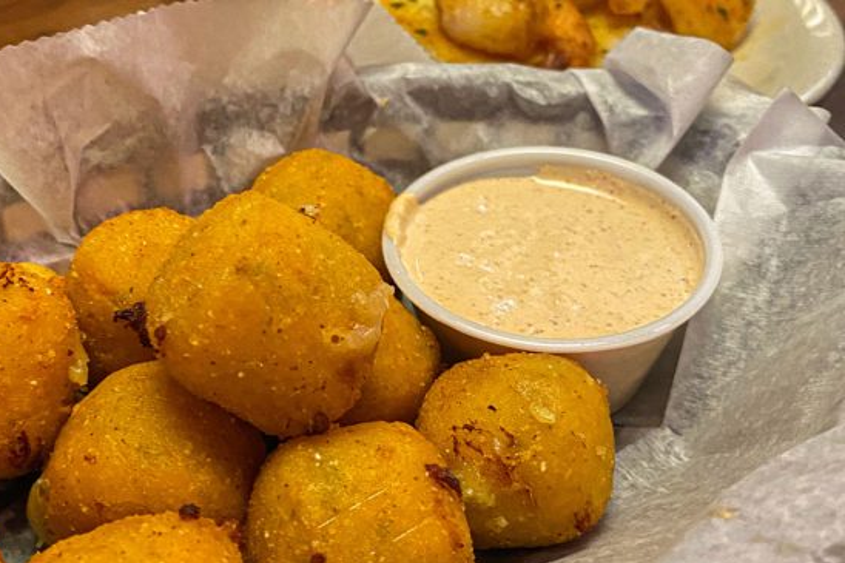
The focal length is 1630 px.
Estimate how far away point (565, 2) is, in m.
0.431
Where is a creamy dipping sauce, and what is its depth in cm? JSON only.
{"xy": [551, 252], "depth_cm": 33.3}
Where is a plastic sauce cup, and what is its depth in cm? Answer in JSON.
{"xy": [592, 350], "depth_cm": 31.3}
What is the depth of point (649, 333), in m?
0.316
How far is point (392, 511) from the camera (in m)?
0.272
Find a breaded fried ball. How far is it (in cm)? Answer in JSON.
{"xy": [267, 315], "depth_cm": 27.2}
